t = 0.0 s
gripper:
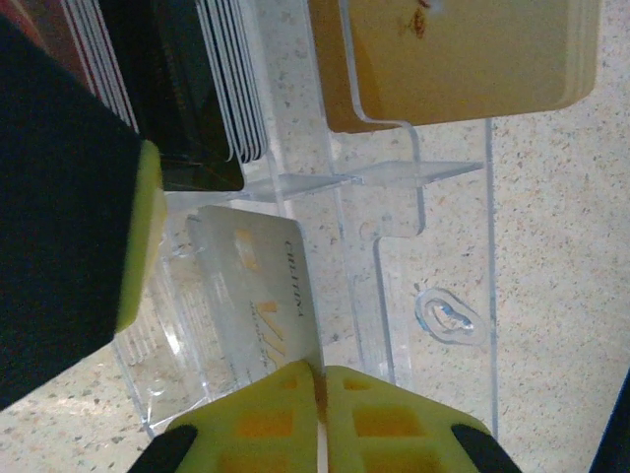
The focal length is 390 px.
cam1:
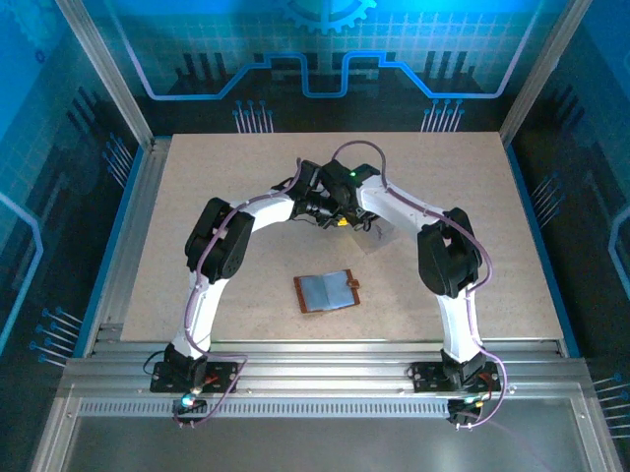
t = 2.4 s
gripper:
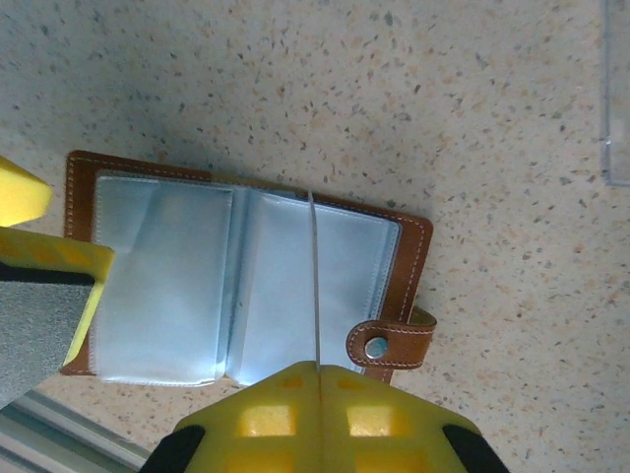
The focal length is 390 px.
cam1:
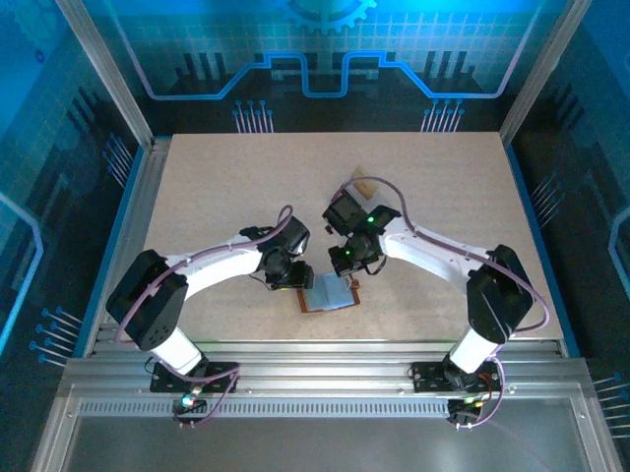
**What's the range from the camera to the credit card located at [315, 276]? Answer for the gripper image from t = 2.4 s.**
172 mm

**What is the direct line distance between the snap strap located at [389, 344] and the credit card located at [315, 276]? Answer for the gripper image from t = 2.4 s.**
43 mm

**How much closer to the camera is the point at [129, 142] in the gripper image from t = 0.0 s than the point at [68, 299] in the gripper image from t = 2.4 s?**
43 mm

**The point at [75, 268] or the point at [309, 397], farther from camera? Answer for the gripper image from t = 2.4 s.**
The point at [75, 268]

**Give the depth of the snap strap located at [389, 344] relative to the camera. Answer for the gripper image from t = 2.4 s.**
157 mm

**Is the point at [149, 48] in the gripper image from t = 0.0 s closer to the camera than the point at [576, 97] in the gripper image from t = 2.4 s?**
Yes

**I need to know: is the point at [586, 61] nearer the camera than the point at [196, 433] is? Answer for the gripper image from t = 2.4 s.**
No

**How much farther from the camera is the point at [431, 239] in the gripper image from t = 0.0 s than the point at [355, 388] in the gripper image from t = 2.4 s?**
149 mm

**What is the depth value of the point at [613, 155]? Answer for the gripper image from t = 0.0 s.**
305 mm

